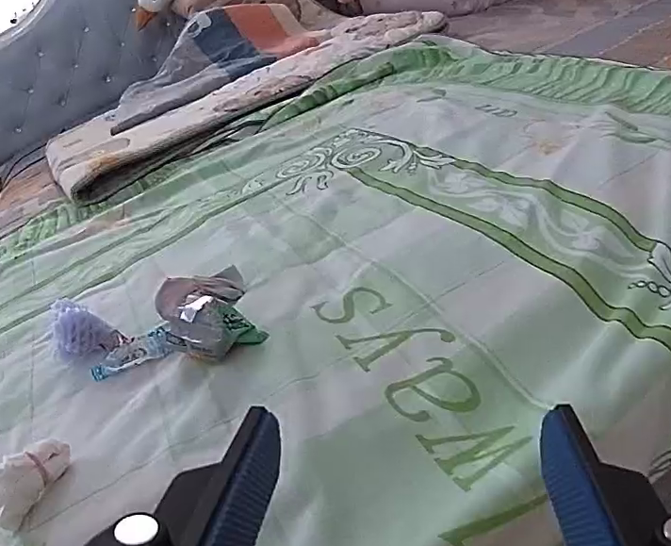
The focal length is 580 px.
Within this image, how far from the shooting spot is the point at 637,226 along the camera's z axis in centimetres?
42.6

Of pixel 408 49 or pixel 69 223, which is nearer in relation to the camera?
pixel 69 223

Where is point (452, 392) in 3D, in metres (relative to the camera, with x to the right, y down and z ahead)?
(0.073, 0.076, 0.357)

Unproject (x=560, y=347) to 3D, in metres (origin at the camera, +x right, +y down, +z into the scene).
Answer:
(0.147, 0.050, 0.360)

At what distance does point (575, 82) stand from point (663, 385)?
1.889 feet

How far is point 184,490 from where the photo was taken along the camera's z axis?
94 mm

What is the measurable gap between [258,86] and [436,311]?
2.879 ft

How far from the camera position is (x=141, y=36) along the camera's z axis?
6.682 feet

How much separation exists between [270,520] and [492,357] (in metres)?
0.18

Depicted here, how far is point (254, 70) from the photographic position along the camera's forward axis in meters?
1.40

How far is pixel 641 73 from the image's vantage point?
67.5 cm

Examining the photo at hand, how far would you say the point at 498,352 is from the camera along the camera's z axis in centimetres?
37.1

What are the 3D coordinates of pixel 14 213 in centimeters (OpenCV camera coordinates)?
(-73.6, -13.1, 117.1)

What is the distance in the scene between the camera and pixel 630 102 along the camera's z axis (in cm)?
63.2

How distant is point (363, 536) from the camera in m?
0.29

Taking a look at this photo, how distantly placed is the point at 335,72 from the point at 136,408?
2.888 ft

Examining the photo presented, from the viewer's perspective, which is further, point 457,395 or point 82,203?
point 82,203

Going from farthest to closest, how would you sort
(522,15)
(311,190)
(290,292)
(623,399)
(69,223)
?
(522,15) > (69,223) > (311,190) > (290,292) > (623,399)

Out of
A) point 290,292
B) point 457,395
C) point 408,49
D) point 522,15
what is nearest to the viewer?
point 457,395

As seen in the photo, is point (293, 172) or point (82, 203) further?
point (82, 203)

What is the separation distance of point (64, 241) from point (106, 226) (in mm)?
72

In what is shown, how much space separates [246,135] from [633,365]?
832 mm

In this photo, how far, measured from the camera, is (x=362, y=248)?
1.745 ft
